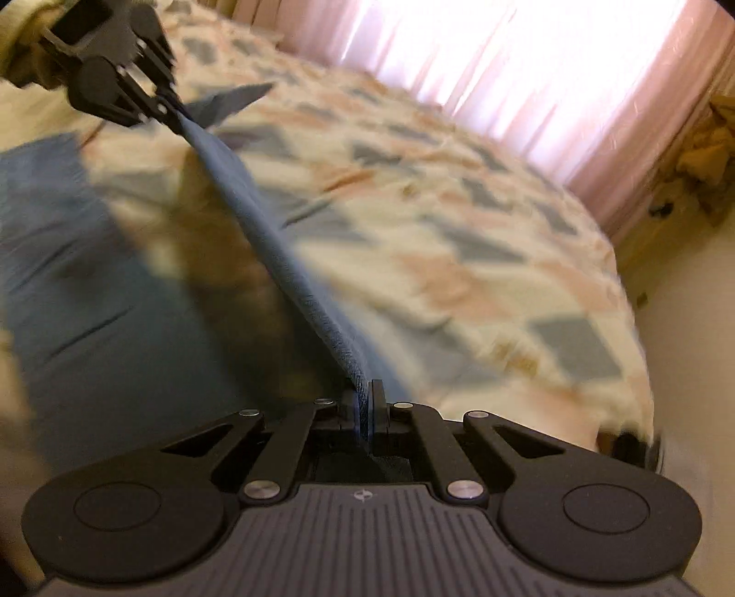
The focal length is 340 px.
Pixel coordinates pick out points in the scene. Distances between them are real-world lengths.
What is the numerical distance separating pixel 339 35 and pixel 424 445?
199.1 centimetres

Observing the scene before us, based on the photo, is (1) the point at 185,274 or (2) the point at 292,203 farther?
(2) the point at 292,203

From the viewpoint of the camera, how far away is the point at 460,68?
133.9 cm

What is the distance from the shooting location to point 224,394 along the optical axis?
0.869 ft

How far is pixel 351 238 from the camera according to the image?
47.7 centimetres

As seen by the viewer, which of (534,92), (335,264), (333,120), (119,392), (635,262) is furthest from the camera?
(635,262)

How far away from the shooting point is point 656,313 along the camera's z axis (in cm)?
135.4

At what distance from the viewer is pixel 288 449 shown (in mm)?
75

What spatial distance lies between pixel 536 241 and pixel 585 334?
0.696ft

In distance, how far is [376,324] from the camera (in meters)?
0.389

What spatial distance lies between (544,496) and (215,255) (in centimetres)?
37.8

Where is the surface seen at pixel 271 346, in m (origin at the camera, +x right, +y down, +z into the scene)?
(-0.086, 0.031, 0.313)

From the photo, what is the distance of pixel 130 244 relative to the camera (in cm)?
31.2

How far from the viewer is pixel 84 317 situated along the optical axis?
9.62 inches

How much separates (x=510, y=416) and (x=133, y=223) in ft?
1.655

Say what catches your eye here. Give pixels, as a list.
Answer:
- cluttered wooden shelf [689,161]
- blue garment [276,239]

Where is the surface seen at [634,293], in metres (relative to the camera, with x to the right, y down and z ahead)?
(1.586, -0.118, 1.584)

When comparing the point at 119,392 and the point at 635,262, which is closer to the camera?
the point at 119,392
